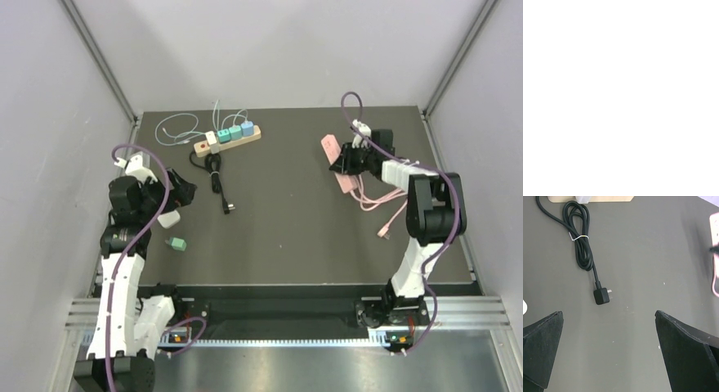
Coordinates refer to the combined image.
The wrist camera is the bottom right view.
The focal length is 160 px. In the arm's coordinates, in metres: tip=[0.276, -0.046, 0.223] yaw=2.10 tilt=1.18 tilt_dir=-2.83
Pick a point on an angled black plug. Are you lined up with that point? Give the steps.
Angled black plug: at (602, 296)
Where the gripper would land if lowered vertically: (564, 326)
Error right in the image ≈ 0.068 m
Error up in the image ≈ 0.065 m
Image right, in the arm's axes = (cos(yaw), sin(yaw)) = (cos(2.10), sin(2.10)) = (-0.505, 0.863)
Image up, in the arm's axes = (-sin(yaw), cos(yaw)) = (-0.863, -0.505)
Move = error right × image right + error up × image up = 0.068 × (-0.505, 0.863) + 0.065 × (-0.863, -0.505) = (-0.090, 0.026) m
Target = tip + move = (0.276, -0.046) + (-0.090, 0.026) = (0.186, -0.020) m
Length of the move = √((-0.090)² + 0.026²) = 0.094 m
Lined up (within 0.02 m)? 0.094 ≥ 0.02, so no
